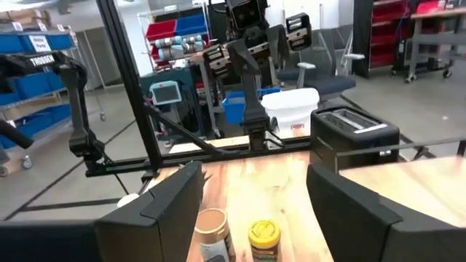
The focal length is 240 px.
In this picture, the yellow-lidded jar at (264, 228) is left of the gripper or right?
Right
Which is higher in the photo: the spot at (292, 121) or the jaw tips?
The spot at (292, 121)
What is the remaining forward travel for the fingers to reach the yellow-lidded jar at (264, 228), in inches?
About 8 inches
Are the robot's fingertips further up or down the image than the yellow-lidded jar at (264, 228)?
Up
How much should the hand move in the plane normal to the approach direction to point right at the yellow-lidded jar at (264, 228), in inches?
1 inch to the right, 8 inches down
